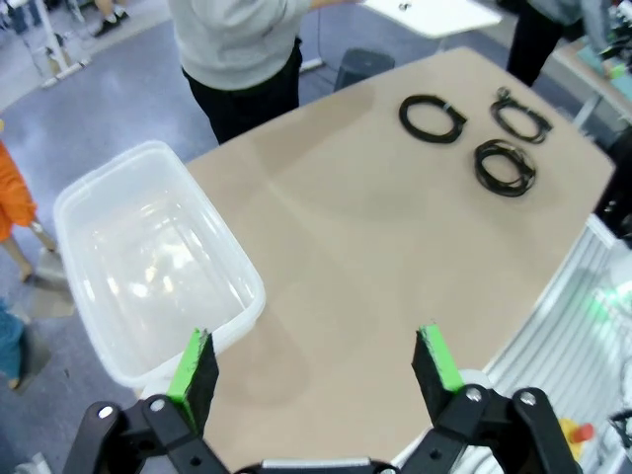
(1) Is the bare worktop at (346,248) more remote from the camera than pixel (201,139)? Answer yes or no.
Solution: No.
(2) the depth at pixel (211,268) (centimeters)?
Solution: 52.3 centimeters.
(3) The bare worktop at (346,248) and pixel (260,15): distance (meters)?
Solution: 0.450 meters.
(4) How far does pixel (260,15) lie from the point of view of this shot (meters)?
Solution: 0.558 meters.
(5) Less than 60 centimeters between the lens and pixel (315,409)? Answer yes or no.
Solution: Yes.
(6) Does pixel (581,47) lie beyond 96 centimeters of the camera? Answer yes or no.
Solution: Yes.
